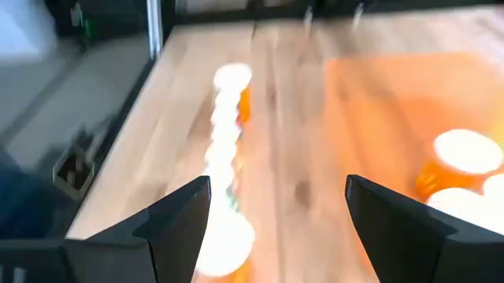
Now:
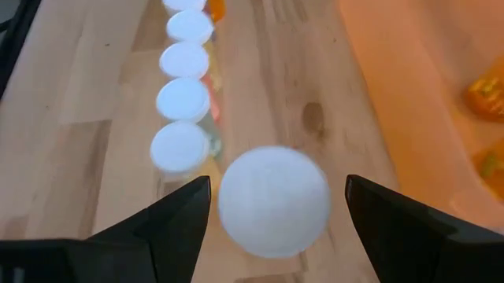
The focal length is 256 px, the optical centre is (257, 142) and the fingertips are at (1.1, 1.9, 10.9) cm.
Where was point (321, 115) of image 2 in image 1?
[309, 192]
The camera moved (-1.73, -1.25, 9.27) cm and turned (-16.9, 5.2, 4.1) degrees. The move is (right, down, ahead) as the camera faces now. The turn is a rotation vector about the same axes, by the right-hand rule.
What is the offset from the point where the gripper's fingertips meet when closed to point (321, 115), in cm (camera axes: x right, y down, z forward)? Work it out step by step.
Same point in image 1: (309, 192)
Lens distortion: small
Corrected for the turn = (309, 192) rotated by (16.9, -5.2, -4.1) degrees = (285, 113)
Disparity in x = 285 − 321 = -36 px
Pixels from centre = 285 − 257 = 28 px
Depth = (focal length × move right − pixels from centre × move ahead) / disparity = (256 × (-1.73) − 28 × 9.27) / (-36) = (-442.88 − 259.56) / (-36) = -702.44 / (-36) = 19.5 cm
Right of the camera = (x − centre x) × depth / focal length = (321 − 257) × 19.5 / 256 = 4.9 cm
Down from the camera = (y − centre y) × depth / focal length = (115 − 142) × 19.5 / 256 = -2.1 cm
Offset = (right, down, depth) − fingertips = (4.9, -2.1, 19.5) − (1.1, 1.9, 10.9) = (3.8, -4.0, 8.6) cm
Between the fingers? no
